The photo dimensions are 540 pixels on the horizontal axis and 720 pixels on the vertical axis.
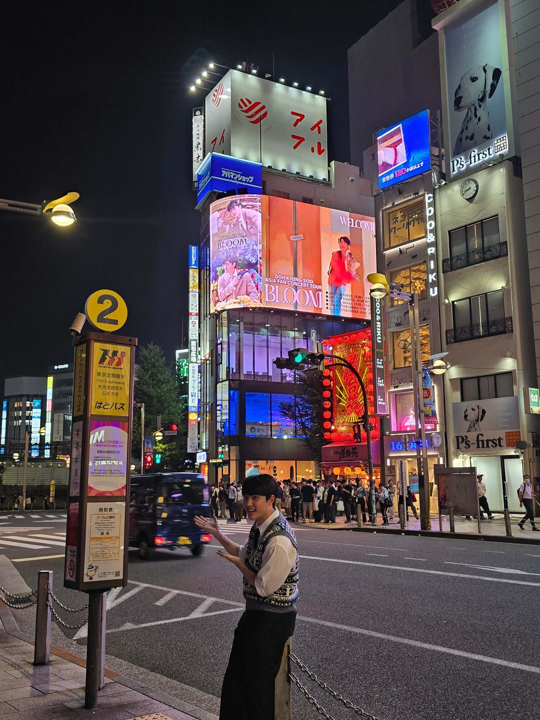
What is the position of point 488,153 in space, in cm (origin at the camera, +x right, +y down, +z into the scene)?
(1157, -1097, 3372)

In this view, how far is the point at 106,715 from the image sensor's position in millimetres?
4758

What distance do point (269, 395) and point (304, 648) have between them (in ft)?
161

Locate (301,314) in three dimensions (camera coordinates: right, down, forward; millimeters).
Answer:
(2914, -4202, 58219)

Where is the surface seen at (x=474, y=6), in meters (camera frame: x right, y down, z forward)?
(11.36, -19.62, 35.25)

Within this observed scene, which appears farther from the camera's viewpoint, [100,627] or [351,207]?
[351,207]

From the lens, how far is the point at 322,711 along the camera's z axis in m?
4.04

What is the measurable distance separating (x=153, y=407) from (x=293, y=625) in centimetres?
5795

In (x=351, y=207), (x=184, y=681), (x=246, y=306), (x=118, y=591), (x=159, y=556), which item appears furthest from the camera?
(x=351, y=207)

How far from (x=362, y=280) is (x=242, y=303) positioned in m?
13.3

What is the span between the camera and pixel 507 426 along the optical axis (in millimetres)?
29969

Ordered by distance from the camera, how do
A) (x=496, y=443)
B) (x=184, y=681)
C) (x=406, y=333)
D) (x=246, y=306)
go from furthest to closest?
(x=246, y=306), (x=406, y=333), (x=496, y=443), (x=184, y=681)

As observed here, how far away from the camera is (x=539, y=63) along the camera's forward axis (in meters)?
31.2

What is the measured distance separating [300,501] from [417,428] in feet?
26.8

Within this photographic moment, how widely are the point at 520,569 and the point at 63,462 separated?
178 ft

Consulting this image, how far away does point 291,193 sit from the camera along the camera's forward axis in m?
62.0

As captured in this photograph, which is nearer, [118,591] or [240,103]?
[118,591]

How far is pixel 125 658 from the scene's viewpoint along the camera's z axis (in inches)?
269

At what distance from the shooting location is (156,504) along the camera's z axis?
14.9 m

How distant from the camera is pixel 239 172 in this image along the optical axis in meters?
58.4

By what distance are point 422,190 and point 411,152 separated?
138 inches

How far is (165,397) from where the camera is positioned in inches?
2414
